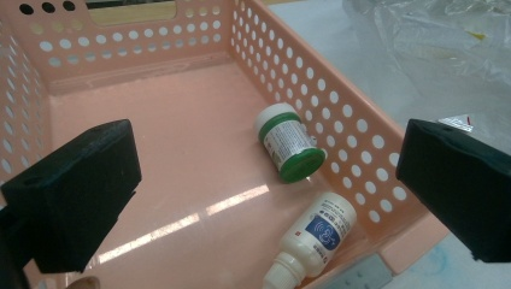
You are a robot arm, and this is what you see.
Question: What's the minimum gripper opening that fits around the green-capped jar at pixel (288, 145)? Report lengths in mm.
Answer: 35 mm.

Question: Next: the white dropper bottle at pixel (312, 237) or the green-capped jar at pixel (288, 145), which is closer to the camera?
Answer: The white dropper bottle.

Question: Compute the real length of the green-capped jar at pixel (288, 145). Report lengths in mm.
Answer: 64 mm.

